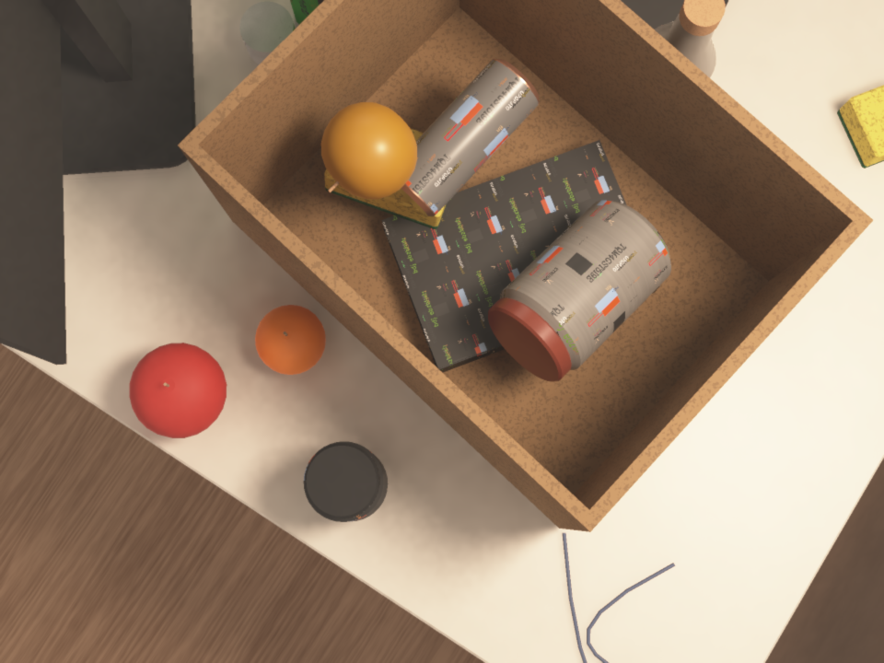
1. What's the 3D distance the can at (x=469, y=134) to the cylinder at (x=265, y=29)?
(A) 24.0 cm
(B) 11.0 cm
A
2. What's the length of the vector from the spot at (x=141, y=380) to the jar at (x=345, y=482)?
(A) 11.5 cm
(B) 55.1 cm
(C) 19.4 cm
(D) 32.7 cm
C
3. Distance, the spot at (x=616, y=192) to the spot at (x=669, y=217)?
(A) 2.9 cm
(B) 9.3 cm
(C) 4.3 cm
(D) 6.3 cm
D
4. How far back from the lens is the spot at (x=24, y=424)?
(A) 83.5 cm
(B) 164.6 cm
B
5. the camera and the can at (x=469, y=134) more than 48 cm apart?
(A) Yes
(B) No
A
